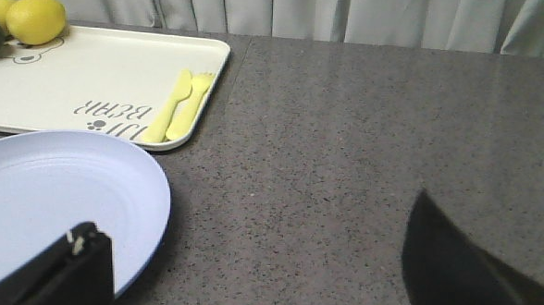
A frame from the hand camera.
**Question:** Splitting the image down the middle, would the left piece hold more or less of the plate @ (24,187) than the right piece?
**Answer:** more

**Question:** Suppose the image is cut in two down the middle and only the right piece is saved. Is the yellow plastic fork @ (180,125) in the saved piece?
**Answer:** no

**Question:** Which image direction, left or right, takes a centred tool toward the yellow plastic fork @ (180,125)?
**Answer:** left

